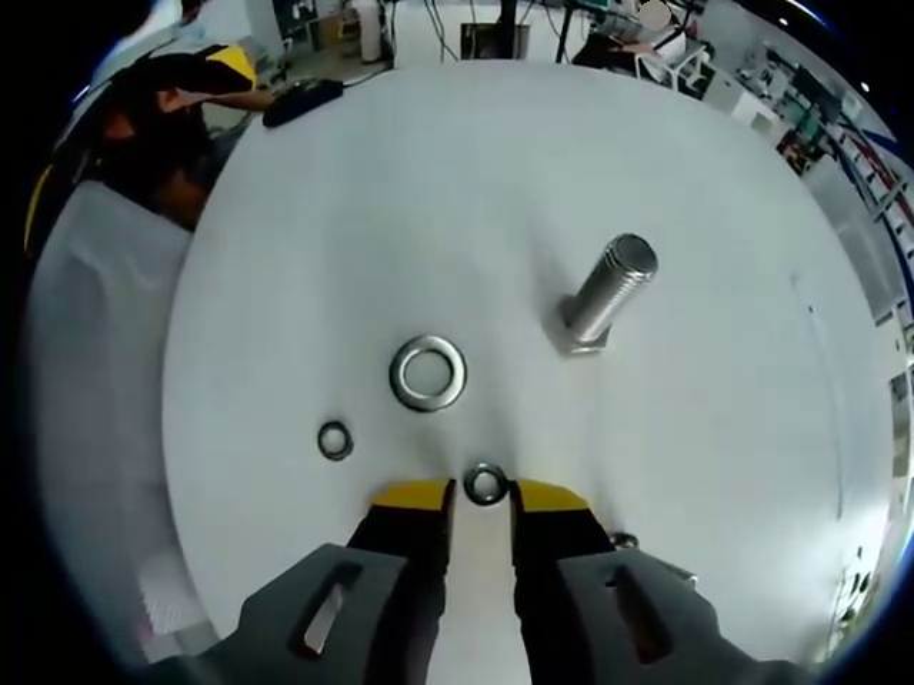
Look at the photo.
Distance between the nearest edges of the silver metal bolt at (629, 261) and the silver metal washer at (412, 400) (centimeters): 4.6
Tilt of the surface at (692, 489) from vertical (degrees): 90
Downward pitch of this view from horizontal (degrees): 69
